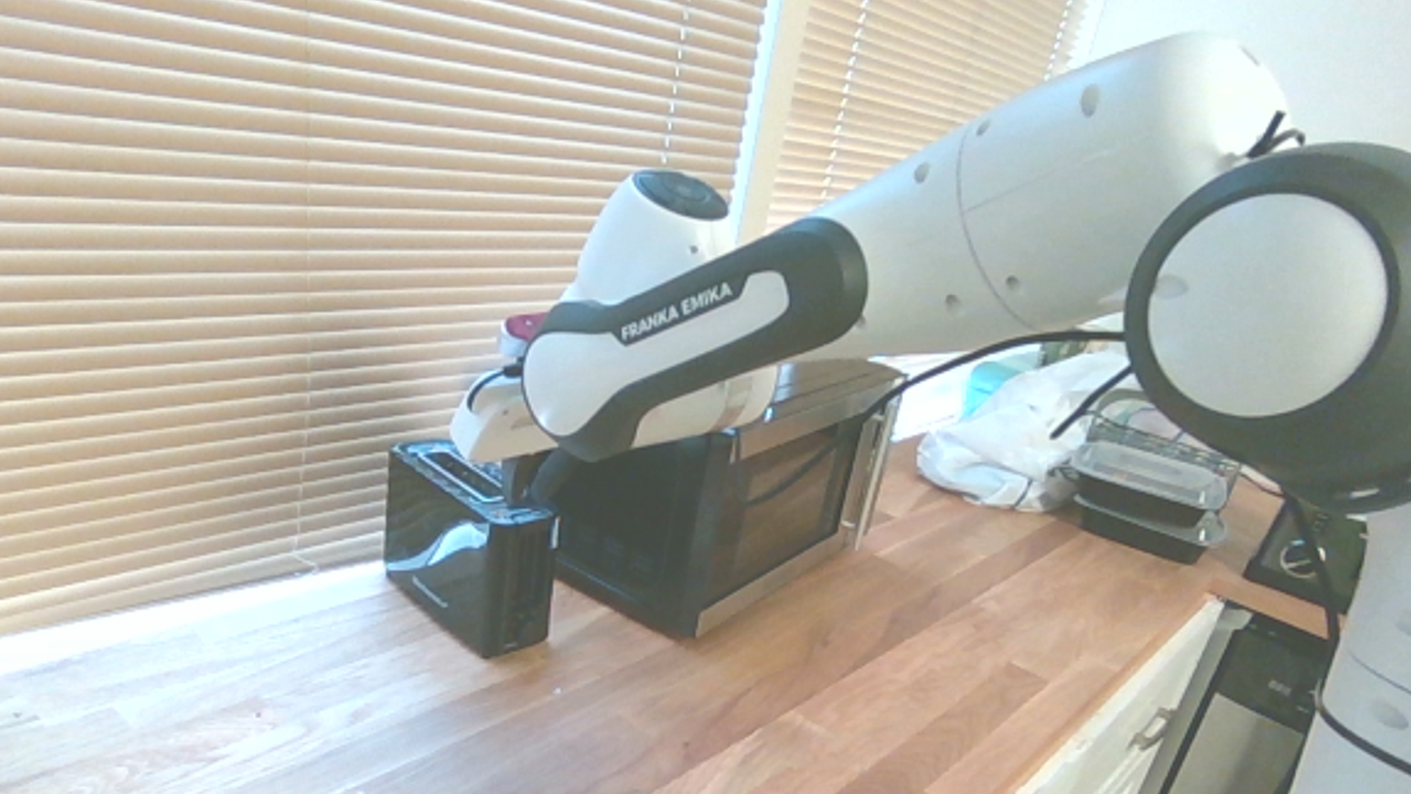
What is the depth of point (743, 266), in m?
0.494
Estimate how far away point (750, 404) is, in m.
0.660
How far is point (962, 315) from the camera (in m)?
0.465
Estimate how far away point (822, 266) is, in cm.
46.8
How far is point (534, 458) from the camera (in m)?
0.827
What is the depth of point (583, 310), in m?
0.583
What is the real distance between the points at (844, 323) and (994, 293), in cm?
7.0
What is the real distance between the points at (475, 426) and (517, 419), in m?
0.033
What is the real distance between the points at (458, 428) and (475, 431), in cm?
2.3
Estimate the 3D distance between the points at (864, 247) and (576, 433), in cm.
21.1
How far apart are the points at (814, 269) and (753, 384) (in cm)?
18.3
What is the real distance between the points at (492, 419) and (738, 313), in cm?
28.3
